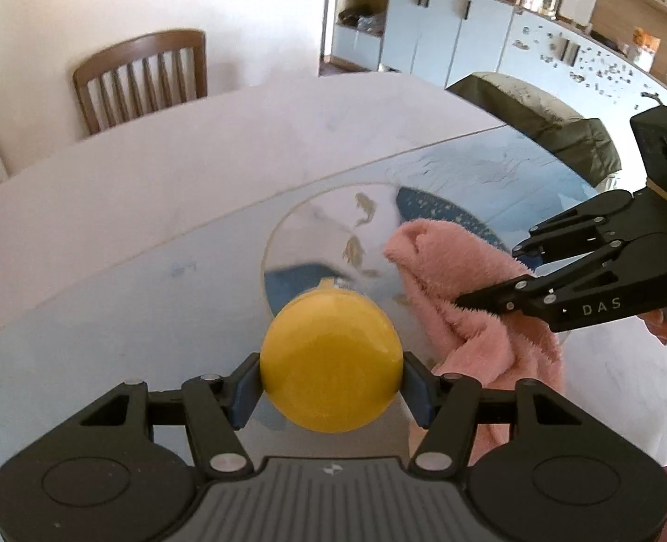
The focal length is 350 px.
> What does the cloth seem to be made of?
It seems to be made of a soft, fluffy fabric like terry towelling.
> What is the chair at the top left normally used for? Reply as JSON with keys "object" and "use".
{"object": "chair", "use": "sitting on"}
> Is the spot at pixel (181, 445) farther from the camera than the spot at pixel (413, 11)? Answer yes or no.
no
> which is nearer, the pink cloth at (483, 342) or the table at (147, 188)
the pink cloth
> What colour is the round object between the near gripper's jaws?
The round object is yellow.
